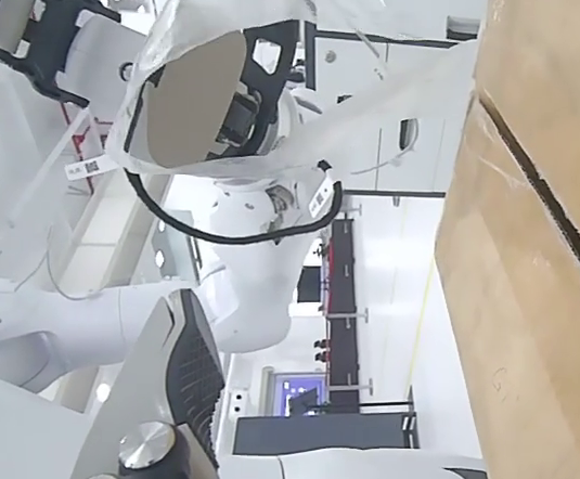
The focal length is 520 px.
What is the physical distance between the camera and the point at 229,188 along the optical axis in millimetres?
356

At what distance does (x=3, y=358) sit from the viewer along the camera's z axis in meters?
0.633

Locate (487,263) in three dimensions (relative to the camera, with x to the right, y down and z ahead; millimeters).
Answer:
(97, 16, 251)

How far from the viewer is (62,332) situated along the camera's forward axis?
0.649m

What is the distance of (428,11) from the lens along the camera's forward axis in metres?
0.881

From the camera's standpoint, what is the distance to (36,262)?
5684 mm

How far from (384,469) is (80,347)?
1.198 ft

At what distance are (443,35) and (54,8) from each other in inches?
30.34

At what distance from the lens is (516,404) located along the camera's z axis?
206 mm

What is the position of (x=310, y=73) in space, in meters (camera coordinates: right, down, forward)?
(0.034, -0.281, 0.953)

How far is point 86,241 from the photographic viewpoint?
573.6 cm

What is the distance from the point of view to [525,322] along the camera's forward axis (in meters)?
0.205

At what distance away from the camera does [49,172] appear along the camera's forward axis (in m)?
5.947

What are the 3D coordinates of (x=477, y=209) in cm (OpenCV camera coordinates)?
(9.9, -1.2, 27.1)

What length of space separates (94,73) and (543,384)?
240 mm
